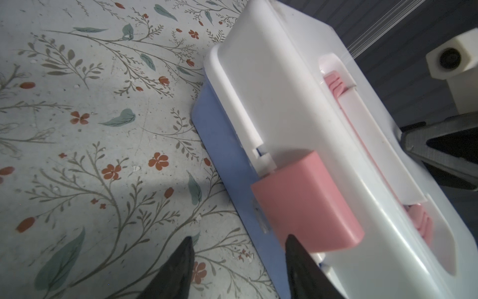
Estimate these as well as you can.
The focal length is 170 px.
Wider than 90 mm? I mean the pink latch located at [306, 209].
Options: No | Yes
No
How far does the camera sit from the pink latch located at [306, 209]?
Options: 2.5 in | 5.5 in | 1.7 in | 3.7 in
3.7 in
